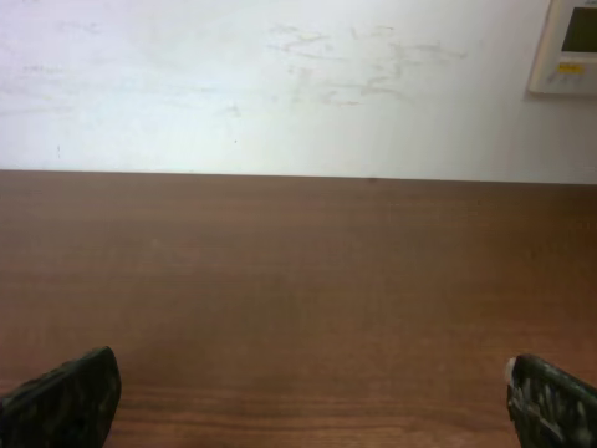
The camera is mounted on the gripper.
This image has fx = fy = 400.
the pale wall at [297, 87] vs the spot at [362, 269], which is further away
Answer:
The pale wall at [297, 87] is the more distant one.
